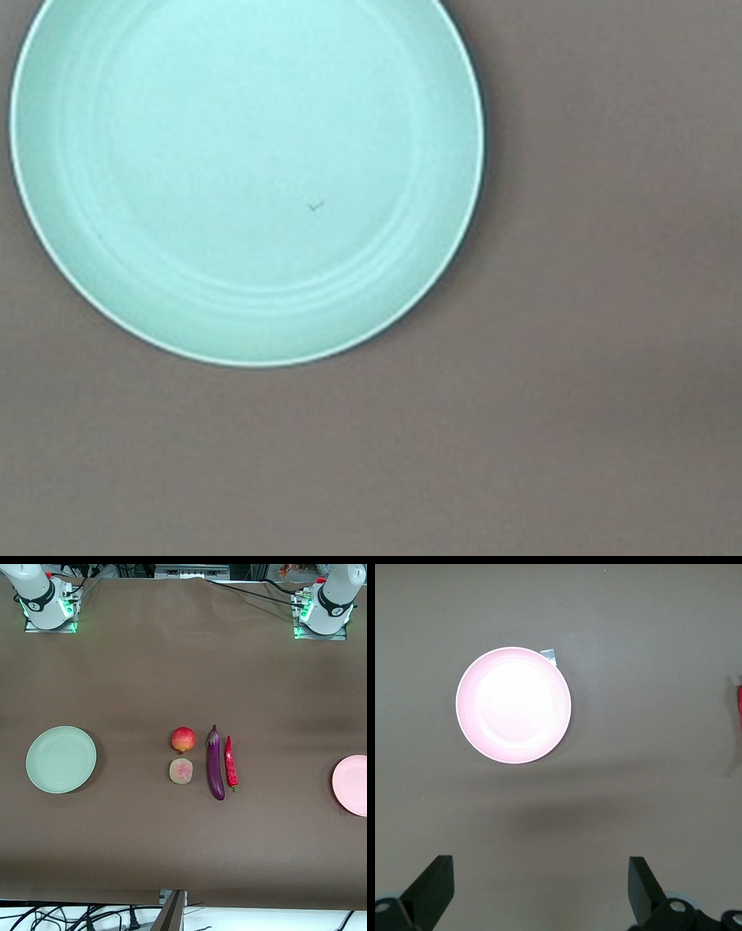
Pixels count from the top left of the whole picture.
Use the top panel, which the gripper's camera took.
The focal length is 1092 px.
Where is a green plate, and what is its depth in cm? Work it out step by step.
Location: (252, 133)
Edges: (9, 132), (485, 132)
Size in pixels = 485 − 9 = 476 px
Physical size ≈ 22.8 cm
Distance = focal length × physical size / size in pixels = 1092 × 22.8 / 476 = 52.3 cm
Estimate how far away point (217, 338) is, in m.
0.546
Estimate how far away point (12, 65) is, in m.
0.540
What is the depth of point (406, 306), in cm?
53.4
